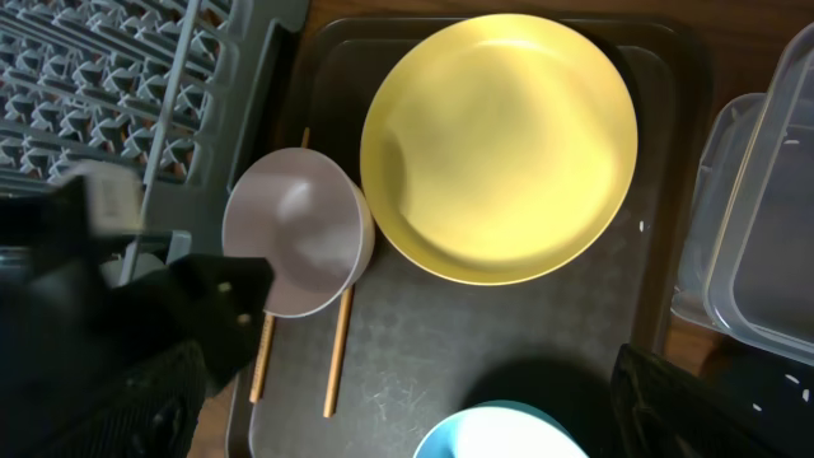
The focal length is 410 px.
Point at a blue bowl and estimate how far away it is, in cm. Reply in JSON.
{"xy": [501, 428], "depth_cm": 27.3}
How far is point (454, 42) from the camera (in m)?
0.30
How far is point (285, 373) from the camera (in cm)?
34.8
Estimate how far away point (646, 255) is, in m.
0.26
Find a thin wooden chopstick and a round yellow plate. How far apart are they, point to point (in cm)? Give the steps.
Thin wooden chopstick: pixel (344, 318), depth: about 33.1 cm
Round yellow plate: pixel (499, 138), depth: about 29.5 cm
Offset across the image: about 17.9 cm
Depth offset = 33.1 - 29.5 = 3.6 cm
Straight-line distance = sqrt(offset across the image^2 + depth offset^2) = sqrt(17.9^2 + 3.6^2) = 18.3 cm
